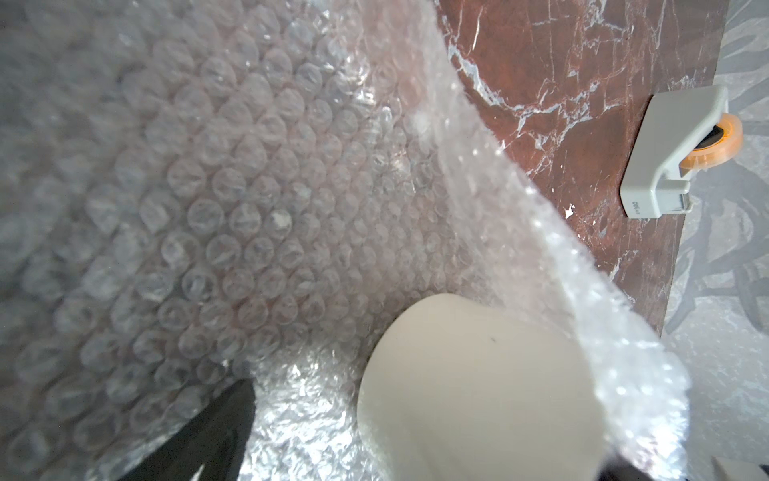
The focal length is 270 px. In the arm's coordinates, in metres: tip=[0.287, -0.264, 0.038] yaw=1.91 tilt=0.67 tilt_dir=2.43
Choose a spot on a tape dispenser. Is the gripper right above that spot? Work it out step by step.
Tape dispenser: at (667, 157)
Spot straight below the gripper: (346, 354)
Error right in the image ≈ 0.308 m
Error up in the image ≈ 0.095 m
Image right, in the arm's axes = (cos(yaw), sin(yaw)) = (cos(1.91), sin(1.91)) = (-0.333, 0.943)
Image up, in the arm's axes = (-sin(yaw), cos(yaw)) = (-0.943, -0.333)
Move = error right * image right + error up * image up = 0.308 * (-0.333, 0.943) + 0.095 * (-0.943, -0.333) = (-0.192, 0.259) m
New position = tip + move = (0.287, -0.264) + (-0.192, 0.259) = (0.095, -0.005) m
Length of the move = sqrt((-0.192)^2 + 0.259^2) = 0.322 m
Lined up (within 0.02 m)? 0.322 >= 0.02, so no
